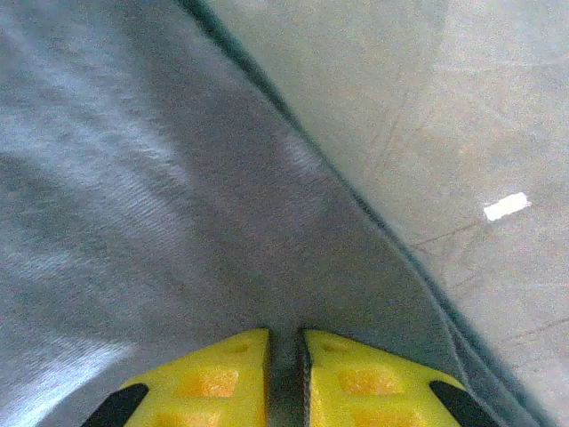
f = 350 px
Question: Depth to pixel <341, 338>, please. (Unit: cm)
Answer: The depth is 8.1 cm.

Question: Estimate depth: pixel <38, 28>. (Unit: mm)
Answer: Its depth is about 66 mm.

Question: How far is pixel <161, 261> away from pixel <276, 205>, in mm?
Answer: I get 32 mm.

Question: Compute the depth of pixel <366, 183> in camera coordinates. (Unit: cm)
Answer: The camera is 7.0 cm from pixel <366, 183>.

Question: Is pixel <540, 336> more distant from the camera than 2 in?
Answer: yes

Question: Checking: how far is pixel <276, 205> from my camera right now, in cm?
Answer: Depth: 7.6 cm.

